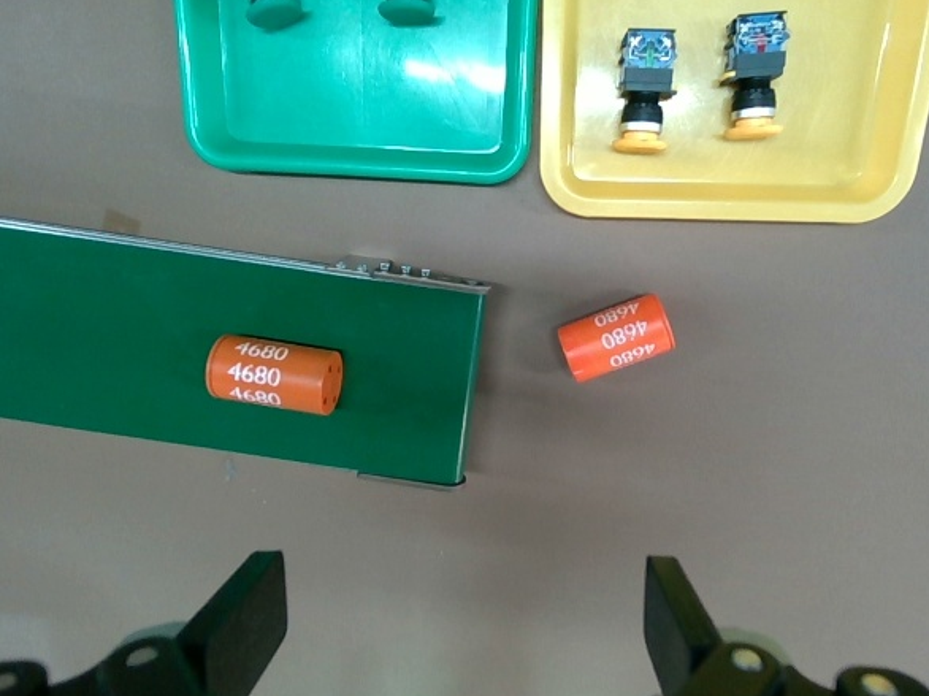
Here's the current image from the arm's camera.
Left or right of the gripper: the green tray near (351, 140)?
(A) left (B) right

A

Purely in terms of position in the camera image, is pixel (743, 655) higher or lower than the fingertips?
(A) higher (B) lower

B

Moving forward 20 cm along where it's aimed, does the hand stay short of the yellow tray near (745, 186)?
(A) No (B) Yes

B

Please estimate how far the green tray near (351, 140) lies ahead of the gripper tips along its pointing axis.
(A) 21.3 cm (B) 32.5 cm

B

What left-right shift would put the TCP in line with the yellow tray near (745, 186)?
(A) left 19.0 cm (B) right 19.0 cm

B

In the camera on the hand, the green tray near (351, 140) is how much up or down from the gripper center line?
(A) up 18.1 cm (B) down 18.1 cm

A

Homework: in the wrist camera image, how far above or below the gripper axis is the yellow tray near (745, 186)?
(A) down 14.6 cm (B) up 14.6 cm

B

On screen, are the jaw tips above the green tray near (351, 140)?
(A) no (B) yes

A

